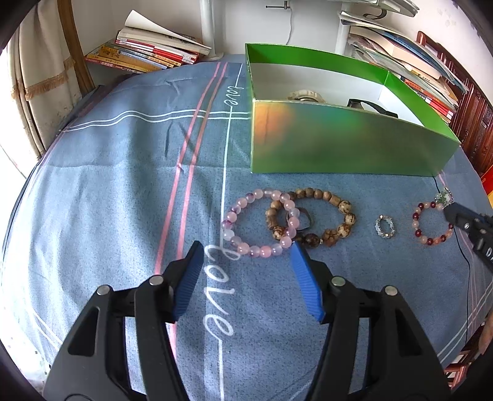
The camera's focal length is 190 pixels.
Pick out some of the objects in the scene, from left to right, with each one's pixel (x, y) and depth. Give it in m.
book: [141, 56]; 0.295 m
book: [179, 55]; 0.316 m
pink bead bracelet: [285, 241]; 0.130 m
green box: [301, 121]; 0.120 m
brown wooden bead bracelet: [329, 237]; 0.130 m

